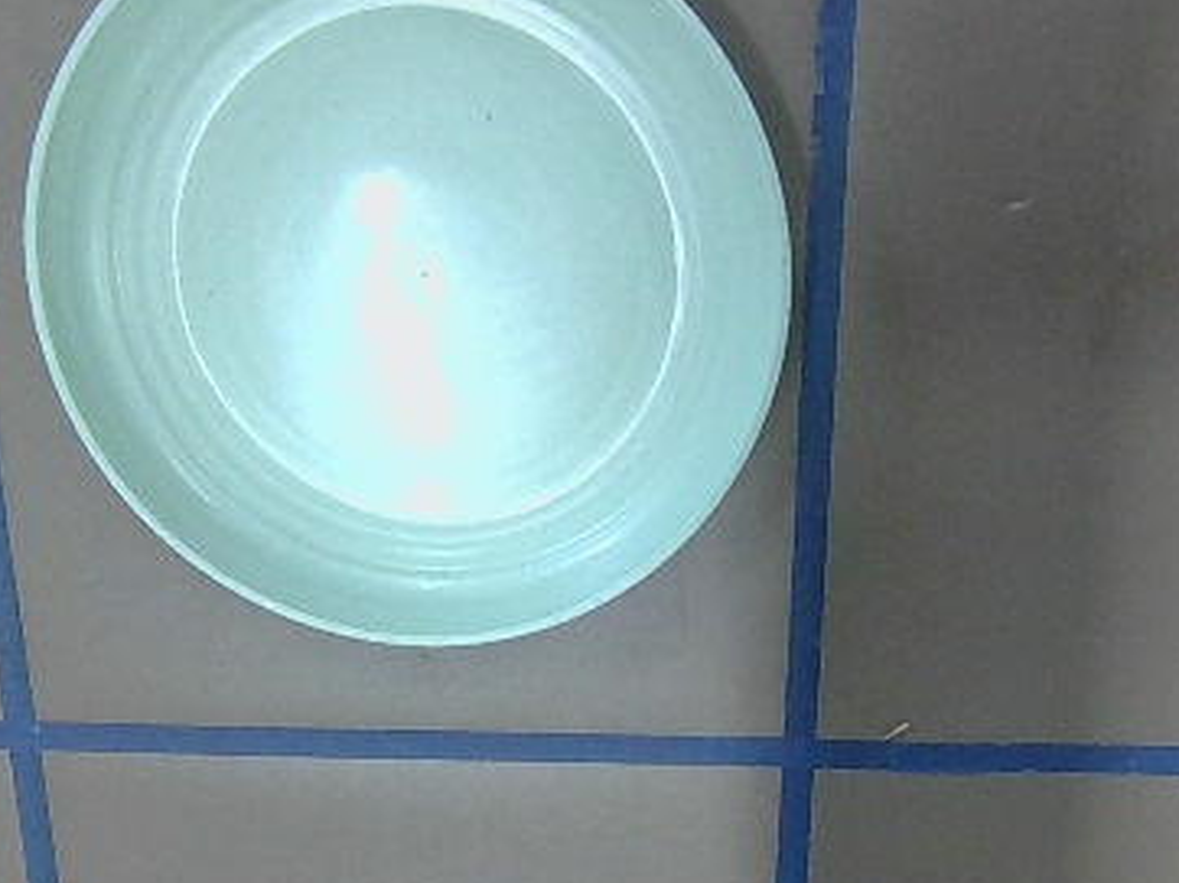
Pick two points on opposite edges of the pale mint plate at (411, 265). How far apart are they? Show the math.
Real span ≈ 19.6 cm
Edges: (27, 255), (789, 255)
Span in pixels = 789 − 27 = 762 px
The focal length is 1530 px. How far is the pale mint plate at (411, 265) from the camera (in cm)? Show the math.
Distance from the camera = focal length × real span / span in pixels = 1530 × 19.6 / 762 = 39.4 cm
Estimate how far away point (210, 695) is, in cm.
46.4
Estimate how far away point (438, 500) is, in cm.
43.3
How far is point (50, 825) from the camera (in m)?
0.481
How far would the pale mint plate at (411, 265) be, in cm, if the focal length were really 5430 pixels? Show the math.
Distance from the camera = focal length × real span / span in pixels = 5430 × 19.6 / 762 = 139.7 cm
